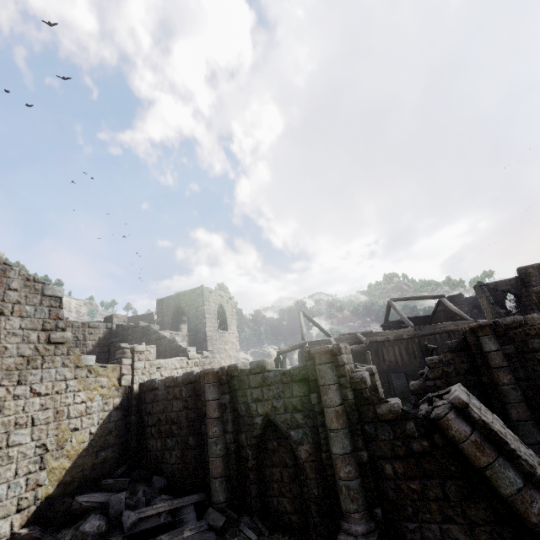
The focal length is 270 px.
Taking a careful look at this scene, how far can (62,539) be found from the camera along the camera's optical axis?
809 centimetres

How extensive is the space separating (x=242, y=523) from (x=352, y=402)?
5.17m

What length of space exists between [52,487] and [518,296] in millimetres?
41031

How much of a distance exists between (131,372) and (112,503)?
16.6 feet

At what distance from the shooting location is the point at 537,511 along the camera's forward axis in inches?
230

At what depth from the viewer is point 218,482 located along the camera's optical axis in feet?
30.5

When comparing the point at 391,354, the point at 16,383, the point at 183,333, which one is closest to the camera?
the point at 16,383

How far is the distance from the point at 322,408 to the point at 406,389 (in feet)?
68.6

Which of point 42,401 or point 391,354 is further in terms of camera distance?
point 391,354

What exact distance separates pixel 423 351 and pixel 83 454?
22.4 metres

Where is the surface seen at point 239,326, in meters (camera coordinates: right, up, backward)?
(-7.88, -14.37, -69.12)

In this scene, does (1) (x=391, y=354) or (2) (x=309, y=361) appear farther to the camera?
(1) (x=391, y=354)

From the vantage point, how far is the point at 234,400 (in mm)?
10367

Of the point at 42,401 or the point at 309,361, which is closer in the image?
the point at 309,361

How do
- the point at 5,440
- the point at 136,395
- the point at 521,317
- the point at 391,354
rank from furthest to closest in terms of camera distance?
the point at 391,354
the point at 136,395
the point at 521,317
the point at 5,440

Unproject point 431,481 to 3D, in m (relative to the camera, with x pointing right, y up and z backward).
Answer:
(4.27, -5.59, -7.14)

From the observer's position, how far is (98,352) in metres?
21.1

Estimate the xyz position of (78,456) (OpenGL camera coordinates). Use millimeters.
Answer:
(-7277, -7084, -10281)

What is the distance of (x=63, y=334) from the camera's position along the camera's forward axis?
11008 millimetres

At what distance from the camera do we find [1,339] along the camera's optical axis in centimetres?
936

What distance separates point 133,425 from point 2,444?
4.47 m

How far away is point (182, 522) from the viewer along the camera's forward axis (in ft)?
28.0

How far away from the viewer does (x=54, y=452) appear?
382 inches
